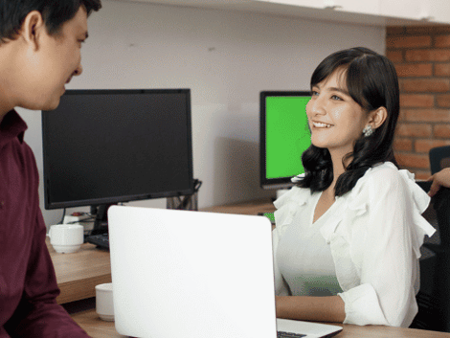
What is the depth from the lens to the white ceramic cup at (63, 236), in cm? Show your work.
Opposite edges: (47, 235), (84, 235)
Real span across the view ≈ 10.2 cm
Apparent span = 84 − 47 = 37 px
Focal length ≈ 890 px
Depth = focal length × real span ÷ apparent span = 890 × 10.2 ÷ 37 = 245.4 cm
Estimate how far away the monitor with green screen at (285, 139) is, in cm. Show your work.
Opposite edges: (285, 91), (285, 188)
Real span across the view ≈ 38.8 cm
Apparent span = 188 − 91 = 97 px
Depth = focal length × real span ÷ apparent span = 890 × 38.8 ÷ 97 = 356.0 cm
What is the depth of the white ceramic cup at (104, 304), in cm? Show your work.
Opposite edges: (103, 283), (105, 320)
Real span across the view ≈ 7.6 cm
Apparent span = √((105 − 103)² + (320 − 283)²) = 37 px
Depth = focal length × real span ÷ apparent span = 890 × 7.6 ÷ 37 = 182.8 cm
